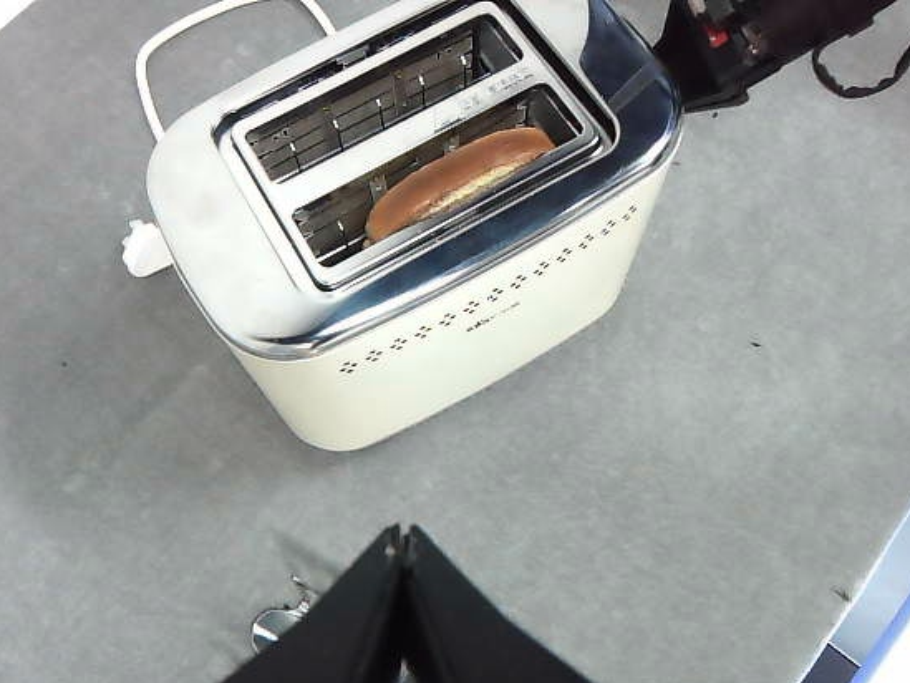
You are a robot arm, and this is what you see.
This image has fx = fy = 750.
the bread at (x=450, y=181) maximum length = 9.5 cm
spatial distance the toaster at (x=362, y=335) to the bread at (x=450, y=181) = 7.9 cm
